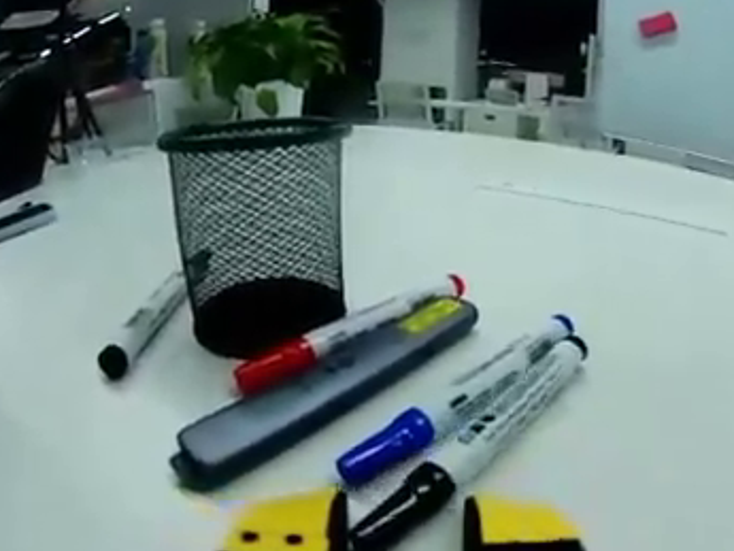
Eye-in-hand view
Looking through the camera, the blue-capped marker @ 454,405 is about 147 millimetres away.
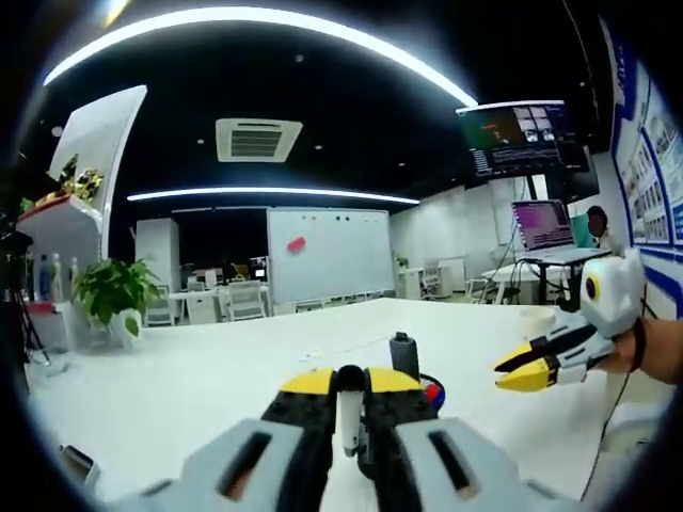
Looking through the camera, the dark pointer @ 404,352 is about 167 millimetres away.
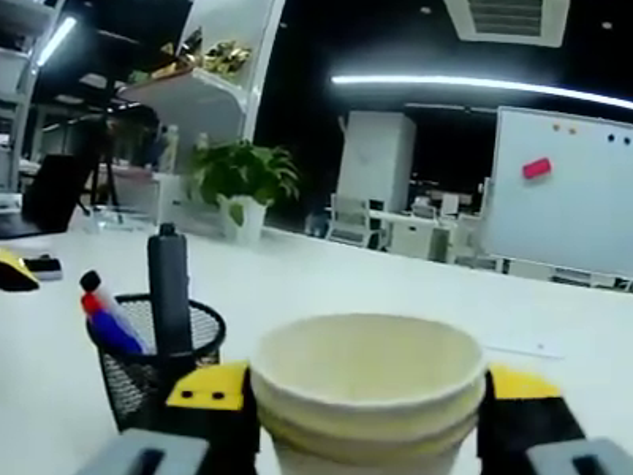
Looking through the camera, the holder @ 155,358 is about 144 millimetres away.
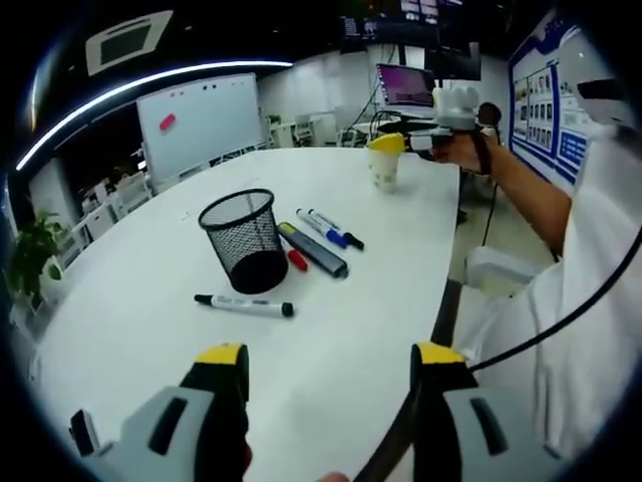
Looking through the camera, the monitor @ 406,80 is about 688 millimetres away.
